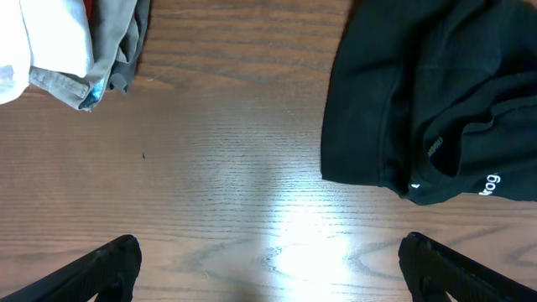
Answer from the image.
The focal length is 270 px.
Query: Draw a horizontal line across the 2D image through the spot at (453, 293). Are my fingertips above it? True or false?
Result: True
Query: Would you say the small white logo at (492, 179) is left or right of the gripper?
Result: Right
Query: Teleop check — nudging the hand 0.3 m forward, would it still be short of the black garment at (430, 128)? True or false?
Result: False
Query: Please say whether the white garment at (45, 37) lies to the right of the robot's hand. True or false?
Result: False
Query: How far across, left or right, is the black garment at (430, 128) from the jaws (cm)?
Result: 13.9 cm to the right
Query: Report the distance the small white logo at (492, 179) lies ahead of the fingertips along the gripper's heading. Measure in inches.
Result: Around 6.6 in
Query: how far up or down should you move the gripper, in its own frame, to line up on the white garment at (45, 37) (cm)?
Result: 6.1 cm up
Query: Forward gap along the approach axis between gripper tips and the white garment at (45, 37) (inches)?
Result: Around 4.8 in
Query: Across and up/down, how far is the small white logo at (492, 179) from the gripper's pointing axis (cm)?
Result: 22.9 cm to the right, 7.6 cm down
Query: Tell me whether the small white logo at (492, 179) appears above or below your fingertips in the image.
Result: Above
